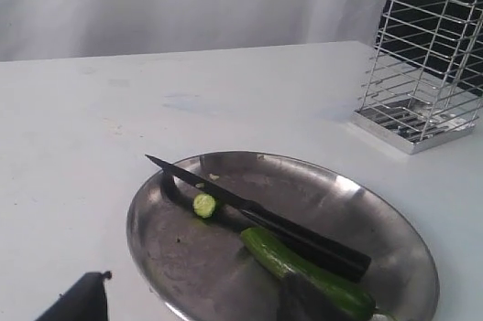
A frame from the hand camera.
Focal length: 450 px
(1) Sideways adjustment for the knife at [281, 228]?
A: left 3.0 inches B: right 3.0 inches
Solution: B
(2) Which way must you shift to be aligned with the plate at [391, 231]: left or right?
A: right B: left
Solution: A
(3) How big is the sideways gap from the hand to the small slice at [203, 205], and which way?
Solution: right 0.5 inches
(4) What is the remaining forward travel for the fingers to reach the plate at [391, 231]?
A: 9.7 inches B: 4.7 inches C: 1.1 inches D: 2.3 inches
Solution: A
(5) How long is a straight line from the fingertips to the vegetable at [268, 249]?
A: 0.9 inches B: 2.0 inches C: 9.0 inches D: 4.2 inches
Solution: C
